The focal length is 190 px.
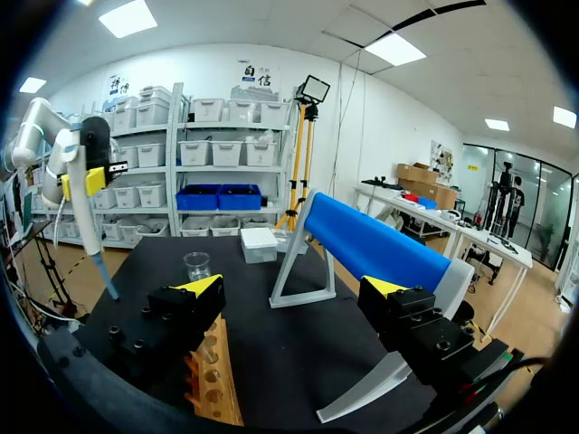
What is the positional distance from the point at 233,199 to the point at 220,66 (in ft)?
5.671

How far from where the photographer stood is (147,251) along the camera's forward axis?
0.523 meters

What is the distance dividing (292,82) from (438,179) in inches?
145.47

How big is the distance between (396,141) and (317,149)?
157.2 centimetres

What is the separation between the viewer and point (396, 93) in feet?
8.428

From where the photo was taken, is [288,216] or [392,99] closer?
[288,216]

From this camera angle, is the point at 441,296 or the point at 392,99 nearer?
the point at 441,296

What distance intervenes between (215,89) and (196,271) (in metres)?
2.283

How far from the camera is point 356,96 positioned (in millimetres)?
2392

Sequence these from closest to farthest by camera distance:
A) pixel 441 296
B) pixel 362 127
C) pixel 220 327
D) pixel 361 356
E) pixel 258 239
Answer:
pixel 441 296 → pixel 220 327 → pixel 361 356 → pixel 258 239 → pixel 362 127

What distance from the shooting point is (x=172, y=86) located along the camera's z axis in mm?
1623

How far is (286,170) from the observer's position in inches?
72.82

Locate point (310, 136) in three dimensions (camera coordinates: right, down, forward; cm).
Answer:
(18.9, -82.8, 197.5)

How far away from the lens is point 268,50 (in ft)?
5.991

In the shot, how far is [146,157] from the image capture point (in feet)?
4.659

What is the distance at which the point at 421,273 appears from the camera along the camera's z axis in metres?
0.128

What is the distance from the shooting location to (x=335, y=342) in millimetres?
306

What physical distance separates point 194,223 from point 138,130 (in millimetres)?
1219

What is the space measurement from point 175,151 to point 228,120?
0.621 meters

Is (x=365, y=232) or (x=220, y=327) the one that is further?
(x=220, y=327)

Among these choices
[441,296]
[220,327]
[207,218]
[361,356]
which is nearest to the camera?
[441,296]

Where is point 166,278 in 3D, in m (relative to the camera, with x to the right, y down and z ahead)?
(-0.358, 0.187, 0.425)

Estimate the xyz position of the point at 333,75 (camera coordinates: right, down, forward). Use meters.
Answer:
(0.572, -1.955, 2.191)
